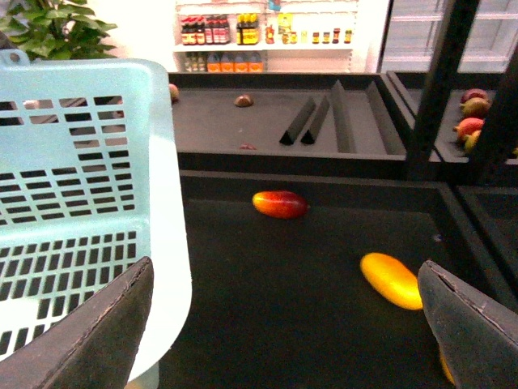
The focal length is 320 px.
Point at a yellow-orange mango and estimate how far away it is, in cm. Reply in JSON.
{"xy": [390, 279], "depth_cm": 53.1}
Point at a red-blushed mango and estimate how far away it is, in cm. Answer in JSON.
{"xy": [279, 203], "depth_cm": 72.6}
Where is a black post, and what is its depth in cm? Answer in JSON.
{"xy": [437, 81], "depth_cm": 63.9}
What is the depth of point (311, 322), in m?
0.532
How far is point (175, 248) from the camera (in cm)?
16.9
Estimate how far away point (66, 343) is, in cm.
6.5
